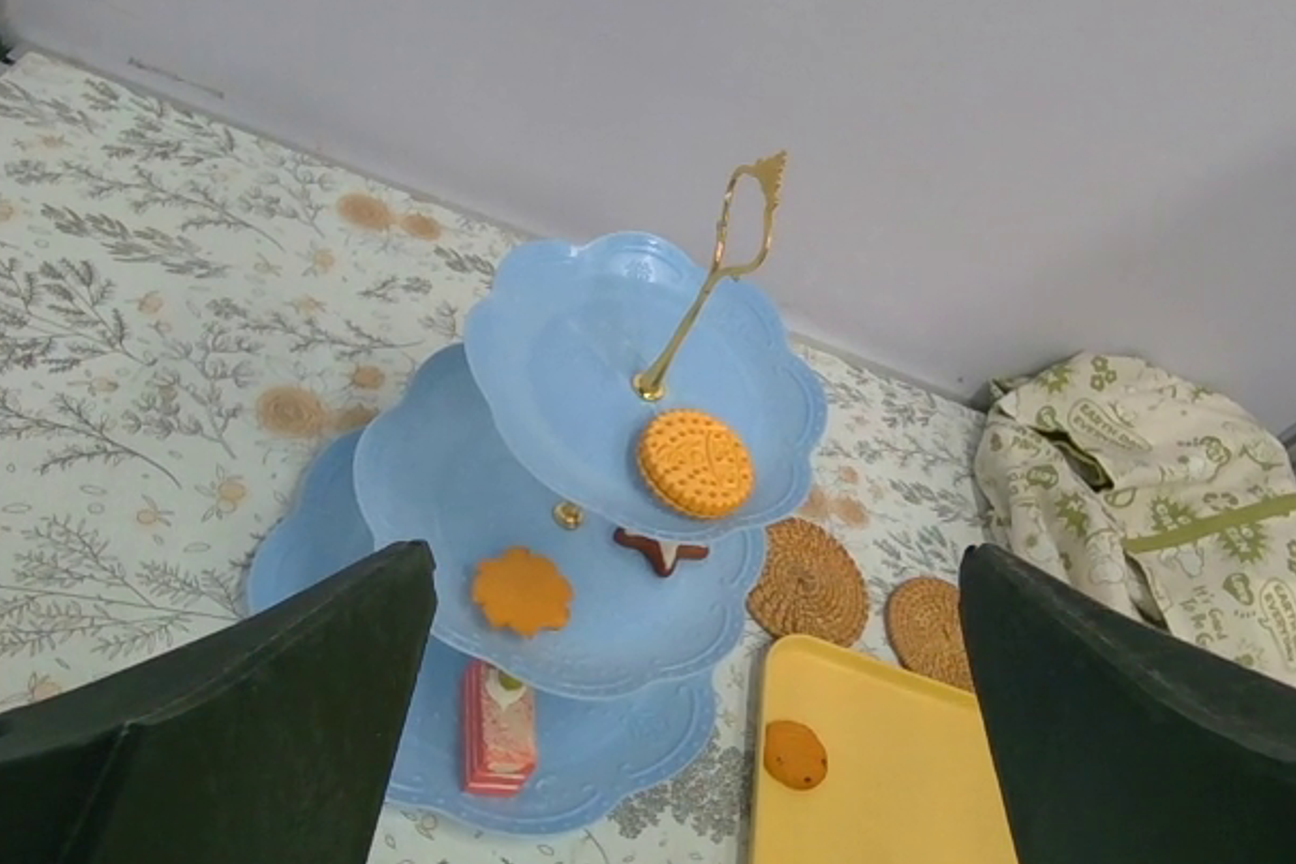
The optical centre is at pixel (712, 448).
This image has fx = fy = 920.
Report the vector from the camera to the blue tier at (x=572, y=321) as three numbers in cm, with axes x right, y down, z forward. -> (-5.9, -5.3, 38.7)
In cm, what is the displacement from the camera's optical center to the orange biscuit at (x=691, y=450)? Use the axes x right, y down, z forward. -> (-0.8, 0.1, 36.0)
